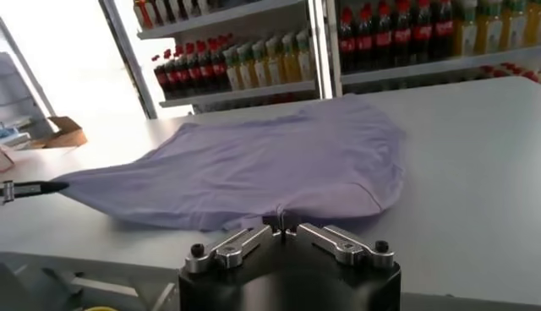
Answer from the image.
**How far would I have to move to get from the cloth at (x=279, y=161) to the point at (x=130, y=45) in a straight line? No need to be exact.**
Approx. 85 inches

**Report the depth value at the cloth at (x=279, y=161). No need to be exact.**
Approx. 20 inches

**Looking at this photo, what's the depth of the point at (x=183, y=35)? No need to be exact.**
Approx. 66 inches

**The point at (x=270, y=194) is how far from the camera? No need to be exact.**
Approx. 16 inches

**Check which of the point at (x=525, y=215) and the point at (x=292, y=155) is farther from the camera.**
The point at (x=292, y=155)

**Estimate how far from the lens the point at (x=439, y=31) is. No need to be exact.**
Approx. 41 inches

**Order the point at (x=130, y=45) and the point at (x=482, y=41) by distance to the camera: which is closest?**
The point at (x=482, y=41)

